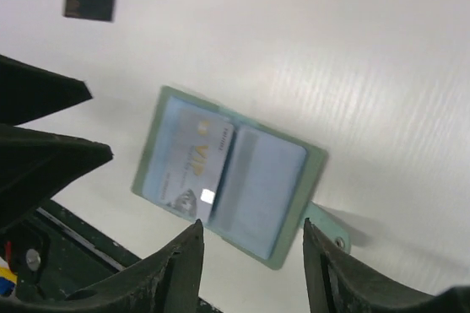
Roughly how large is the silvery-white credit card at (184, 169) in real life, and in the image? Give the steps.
Physical size ~ 9.7 cm
Endpoints: (172, 212), (202, 109)
Size in the image = sqrt((202 - 172)**2 + (212 - 109)**2) = 107 px
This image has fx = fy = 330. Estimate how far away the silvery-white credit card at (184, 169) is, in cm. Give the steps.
Depth = focal length * physical size / size in the image = 330 * 9.7 / 107 = 29.9 cm
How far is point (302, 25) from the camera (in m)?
0.245
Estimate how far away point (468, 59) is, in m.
0.199
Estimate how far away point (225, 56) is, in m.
0.277
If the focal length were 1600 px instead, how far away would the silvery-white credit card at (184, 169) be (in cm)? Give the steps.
Depth = focal length * physical size / size in the image = 1600 * 9.7 / 107 = 145.0 cm
